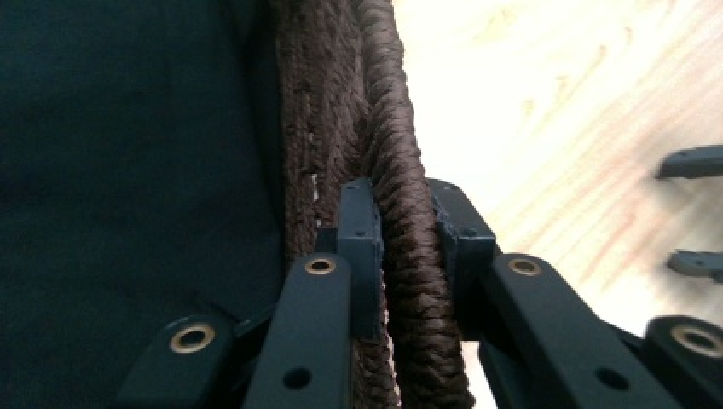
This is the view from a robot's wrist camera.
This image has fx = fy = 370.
depth from camera for the surface at [120, 374]
I need it in cm. Round it. Number only. Answer: 16
Can you tell if the surface at [456, 111] is closer to the camera than the surface at [242, 312]? True or false? Answer: false
depth of the surface at [161, 96]
I need it in cm. Round it. Number only. Answer: 20
Distance of the surface at [263, 210] relative to the surface at [242, 312]? I need it in cm. Round it. Number only. Answer: 5
From where this photo was taken, how far away is the surface at [263, 210]? I need it in cm. Round it. Number only. Answer: 19
which one closer to camera, the surface at [196, 288] or the surface at [508, 121]? Answer: surface at [196, 288]
